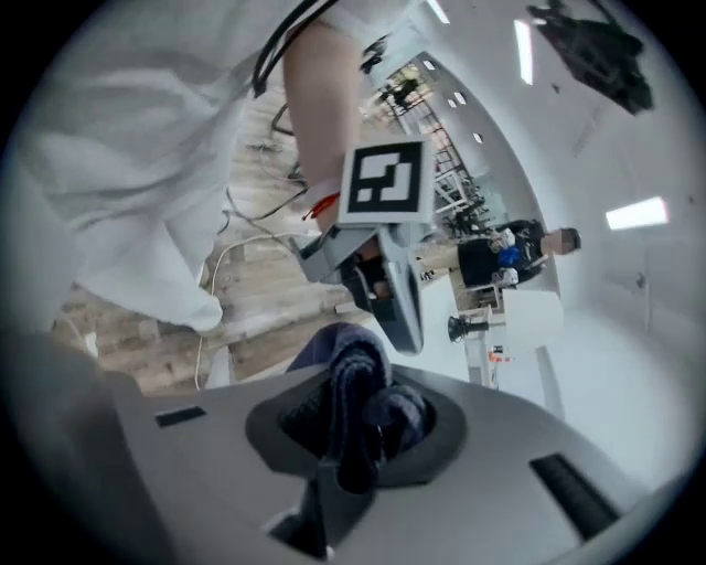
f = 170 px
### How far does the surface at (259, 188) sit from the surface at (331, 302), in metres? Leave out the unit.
0.912

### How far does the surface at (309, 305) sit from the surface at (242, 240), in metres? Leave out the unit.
0.559

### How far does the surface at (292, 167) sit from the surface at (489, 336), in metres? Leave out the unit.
2.211

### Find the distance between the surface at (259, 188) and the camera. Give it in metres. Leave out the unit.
0.910

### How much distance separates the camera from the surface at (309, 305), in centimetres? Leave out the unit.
103.0

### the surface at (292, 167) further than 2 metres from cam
No.

